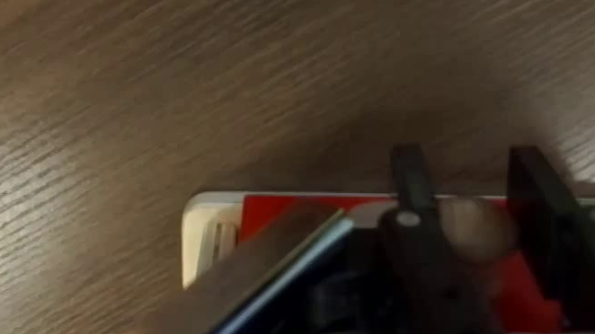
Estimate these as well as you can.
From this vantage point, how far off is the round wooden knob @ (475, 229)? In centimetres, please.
15.7 centimetres
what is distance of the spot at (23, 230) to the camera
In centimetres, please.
22.9 centimetres
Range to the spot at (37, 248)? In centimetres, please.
23.3 centimetres
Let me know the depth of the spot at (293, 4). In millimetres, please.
192 millimetres
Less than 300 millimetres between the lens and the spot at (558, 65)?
yep
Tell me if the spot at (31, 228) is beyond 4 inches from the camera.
yep
